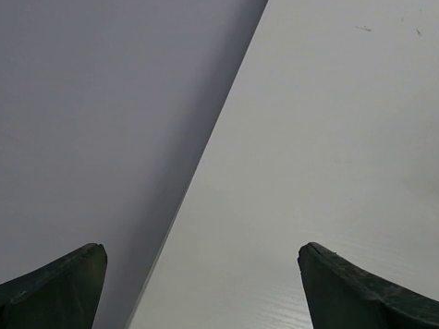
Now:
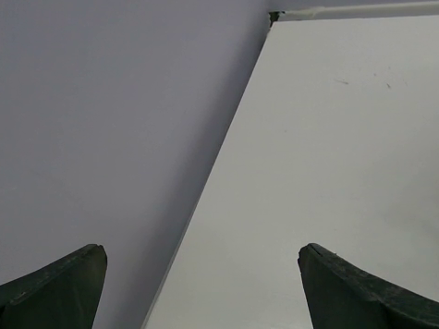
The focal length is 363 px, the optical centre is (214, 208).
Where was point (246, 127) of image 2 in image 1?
[252, 81]
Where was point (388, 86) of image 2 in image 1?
[418, 32]
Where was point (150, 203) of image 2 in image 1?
[143, 166]
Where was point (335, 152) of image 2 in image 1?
[353, 109]
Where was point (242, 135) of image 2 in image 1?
[248, 90]
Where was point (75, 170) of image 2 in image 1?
[51, 126]
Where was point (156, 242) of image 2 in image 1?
[151, 209]
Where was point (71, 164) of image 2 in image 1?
[46, 119]
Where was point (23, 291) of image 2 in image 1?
on the gripper
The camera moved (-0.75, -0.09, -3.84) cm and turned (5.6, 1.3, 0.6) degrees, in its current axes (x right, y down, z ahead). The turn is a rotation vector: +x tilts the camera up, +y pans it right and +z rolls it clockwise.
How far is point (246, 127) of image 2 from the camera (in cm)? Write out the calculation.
In image 1: (252, 81)
Lens distortion: small
Without the rotation = (252, 81) rotated by (-5.6, -1.3, -0.6) degrees = (242, 120)
Parallax in y = 120 - 127 = -7 px, too small to triangulate
Estimated depth: about 46.2 cm
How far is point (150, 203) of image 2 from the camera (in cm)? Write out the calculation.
In image 1: (143, 166)
Lens distortion: small
Without the rotation = (143, 166) rotated by (-5.6, -1.3, -0.6) degrees = (135, 202)
Parallax in x = 135 - 150 = -15 px
Pixels from centre = 135 - 214 = -79 px
Depth = (focal length * move right - pixels from centre * move ahead) / parallax = (363 * (-0.75) - (-79) * (-3.84)) / (-15) = (-272.25 - 303.36) / (-15) = -575.61 / (-15) = 38.4 cm
